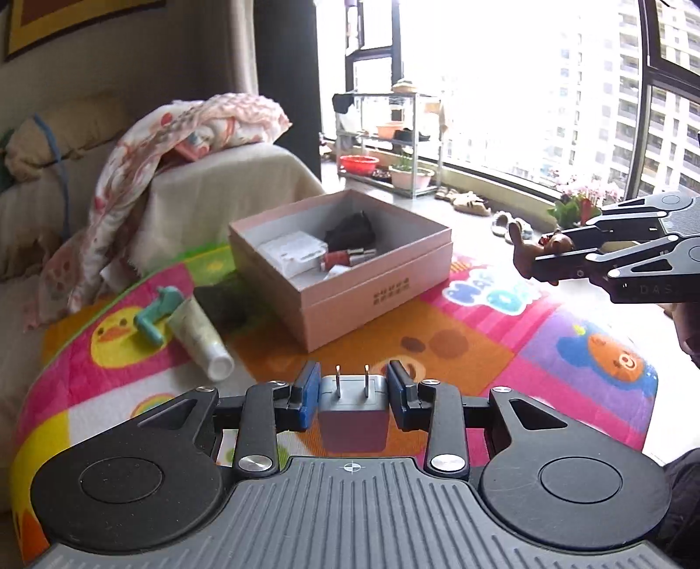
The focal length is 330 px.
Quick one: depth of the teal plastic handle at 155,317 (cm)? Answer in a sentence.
The distance from the camera to the teal plastic handle at 155,317 is 33.1 centimetres.
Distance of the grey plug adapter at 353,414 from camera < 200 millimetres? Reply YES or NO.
YES
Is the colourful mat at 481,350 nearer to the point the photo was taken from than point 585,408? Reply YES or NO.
NO
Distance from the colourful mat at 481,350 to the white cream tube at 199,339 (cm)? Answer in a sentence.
distance from the white cream tube at 199,339 to the colourful mat at 481,350 is roughly 26.3 centimetres
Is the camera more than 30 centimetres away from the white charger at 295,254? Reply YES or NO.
YES
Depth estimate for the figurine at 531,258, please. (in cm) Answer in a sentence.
Looking through the camera, the figurine at 531,258 is about 21.3 centimetres away.
